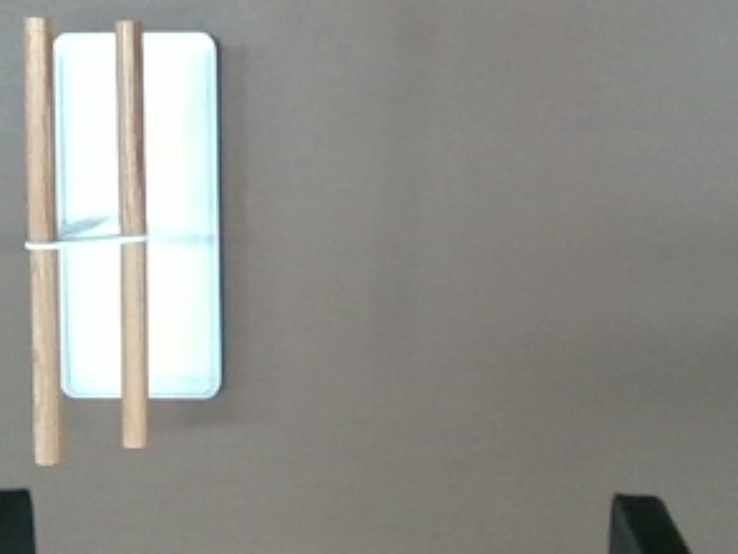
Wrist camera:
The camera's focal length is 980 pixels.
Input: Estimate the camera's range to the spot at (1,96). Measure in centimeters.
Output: 64.4 cm
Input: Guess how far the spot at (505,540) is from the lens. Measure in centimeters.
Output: 67.6 cm
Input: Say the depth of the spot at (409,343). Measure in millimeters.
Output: 659 mm
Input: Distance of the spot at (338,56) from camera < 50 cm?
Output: No
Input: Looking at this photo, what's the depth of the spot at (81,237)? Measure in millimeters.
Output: 560 mm
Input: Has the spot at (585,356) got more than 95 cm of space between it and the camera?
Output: No
